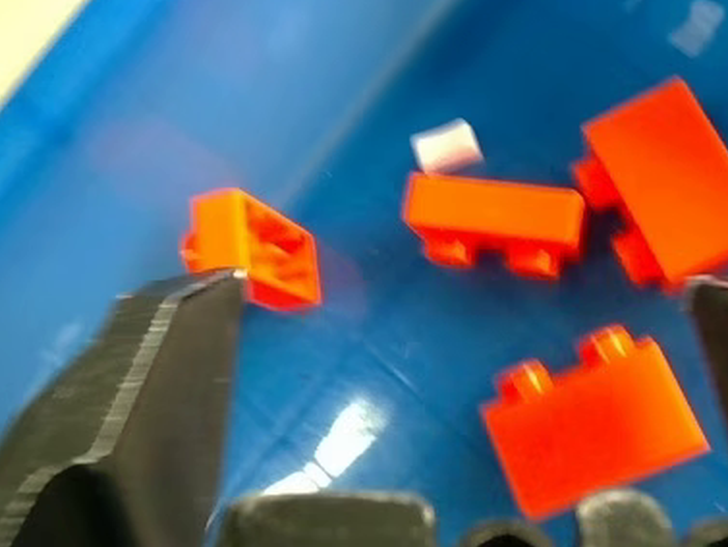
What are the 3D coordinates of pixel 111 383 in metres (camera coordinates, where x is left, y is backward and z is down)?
(0.022, -0.068, 0.010)

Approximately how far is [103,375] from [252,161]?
99 millimetres

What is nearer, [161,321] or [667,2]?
[161,321]

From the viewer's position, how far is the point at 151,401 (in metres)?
0.07

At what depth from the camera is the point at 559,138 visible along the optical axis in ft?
0.53

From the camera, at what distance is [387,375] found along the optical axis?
0.520 feet

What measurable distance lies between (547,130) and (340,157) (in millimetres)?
46

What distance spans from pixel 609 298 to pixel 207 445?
0.09 m

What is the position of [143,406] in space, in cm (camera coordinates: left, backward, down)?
(1.9, -6.8, 1.2)

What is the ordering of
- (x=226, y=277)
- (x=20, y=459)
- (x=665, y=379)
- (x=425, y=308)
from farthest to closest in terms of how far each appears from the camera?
(x=425, y=308)
(x=665, y=379)
(x=226, y=277)
(x=20, y=459)

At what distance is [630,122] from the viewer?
0.14m

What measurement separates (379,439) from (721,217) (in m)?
0.08

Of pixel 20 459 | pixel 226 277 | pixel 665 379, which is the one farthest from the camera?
pixel 665 379

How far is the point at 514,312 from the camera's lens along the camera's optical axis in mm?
154

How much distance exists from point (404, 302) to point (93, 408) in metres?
0.10

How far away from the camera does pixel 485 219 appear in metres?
0.14

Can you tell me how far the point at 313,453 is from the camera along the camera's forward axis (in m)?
0.16

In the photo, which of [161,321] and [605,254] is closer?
[161,321]

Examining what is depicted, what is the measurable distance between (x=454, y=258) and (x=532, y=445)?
4.2cm

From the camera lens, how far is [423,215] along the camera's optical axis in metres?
0.15

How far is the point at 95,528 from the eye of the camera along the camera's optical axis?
63mm

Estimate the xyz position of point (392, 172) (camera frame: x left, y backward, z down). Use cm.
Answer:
(-0.7, -17.0, -2.2)
